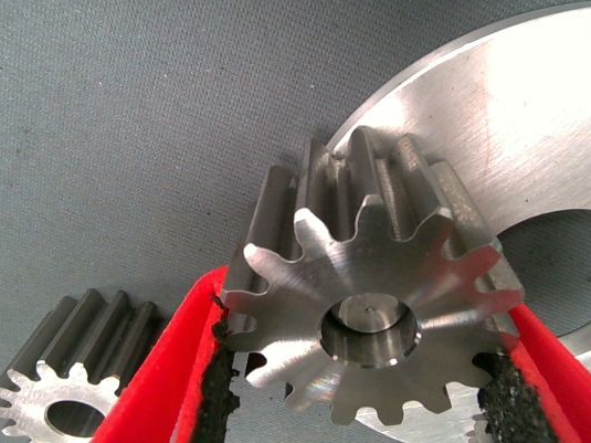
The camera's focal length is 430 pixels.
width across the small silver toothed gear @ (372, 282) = 44 mm.
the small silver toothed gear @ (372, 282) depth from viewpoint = 67 mm.
